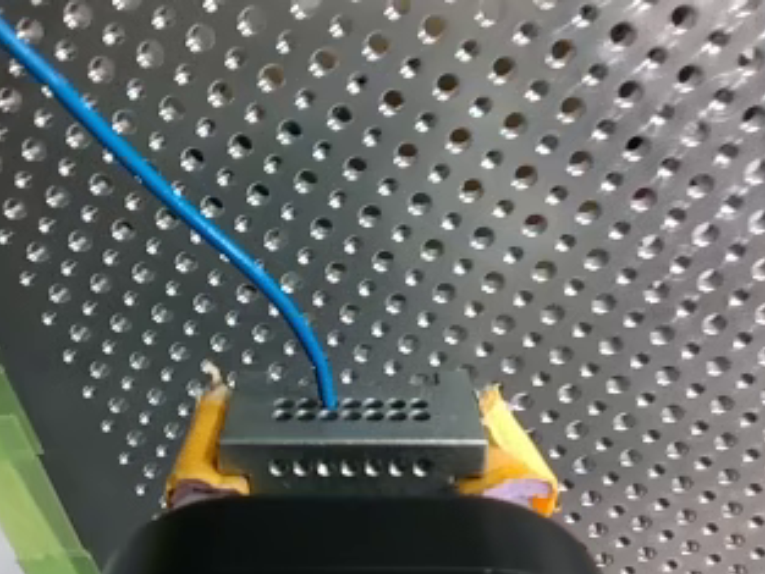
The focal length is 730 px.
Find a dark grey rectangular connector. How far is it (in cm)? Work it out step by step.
Position in the image: (399, 443)
Endpoints: (223, 434), (482, 431)
Size in the image = √((482 - 223)² + (434 - 431)²) = 259 px
Actual size ≈ 4.1 cm
Depth = focal length × actual size / size in the image = 730 × 4.1 / 259 = 11.6 cm
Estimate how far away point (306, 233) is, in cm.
29.6
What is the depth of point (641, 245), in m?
0.290
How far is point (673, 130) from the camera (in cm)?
26.4
